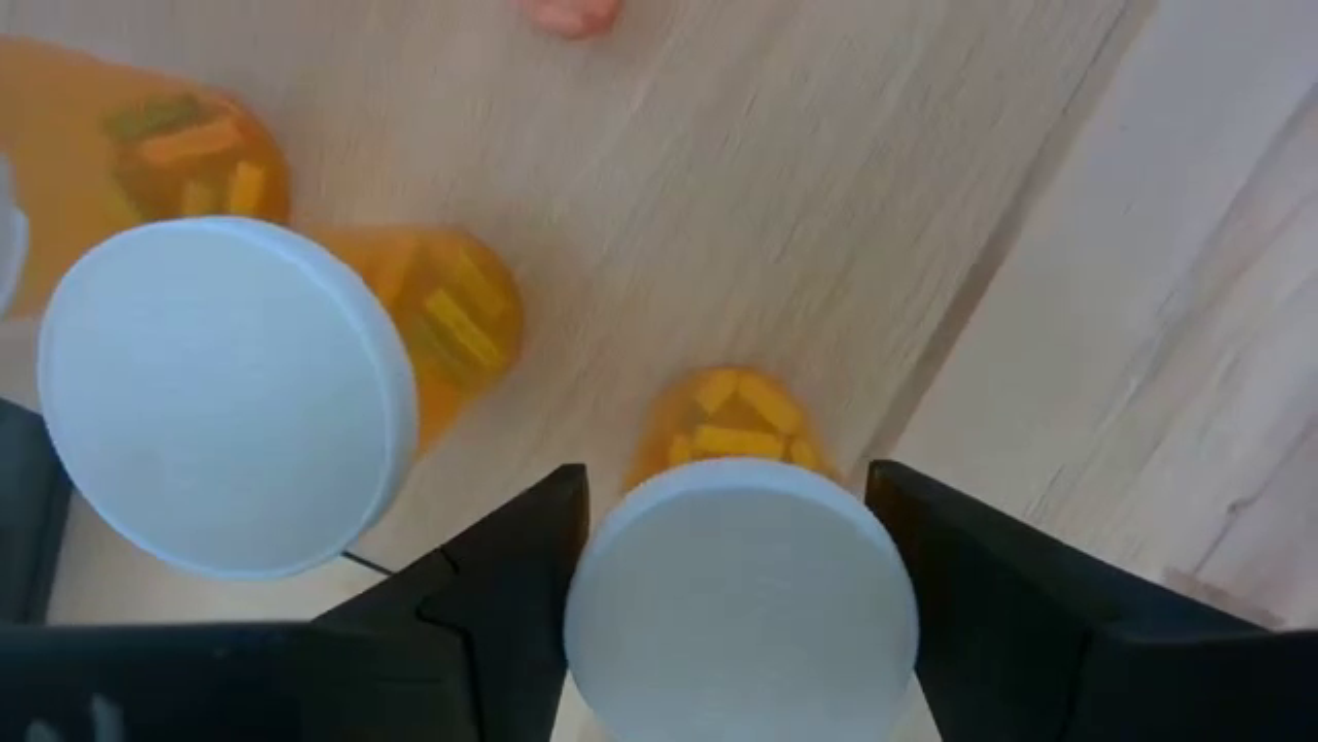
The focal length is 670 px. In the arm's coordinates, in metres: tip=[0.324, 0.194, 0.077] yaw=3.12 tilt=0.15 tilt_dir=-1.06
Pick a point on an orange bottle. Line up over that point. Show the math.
Orange bottle: pixel (736, 588)
Where the gripper would land: (726, 494)
Offset right in the picture ≈ 0.001 m
Offset up in the picture ≈ -0.002 m
Picture right, in the arm's axes = (cos(yaw), sin(yaw)) = (cos(3.12), sin(3.12)) = (-1.000, 0.022)
Picture up, in the arm's axes = (-sin(yaw), cos(yaw)) = (-0.022, -1.000)
Move = offset right × picture right + offset up × picture up = 0.001 × (-1.000, 0.022) + (-0.002) × (-0.022, -1.000) = (-0.001, 0.002) m
Goal = tip + move = (0.324, 0.194) + (-0.001, 0.002) = (0.323, 0.196) m
Distance to move = √((-0.001)² + 0.002²) = 0.002 m
Lined up to begin with (within 0.02 m)? 0.002 < 0.02, so yes
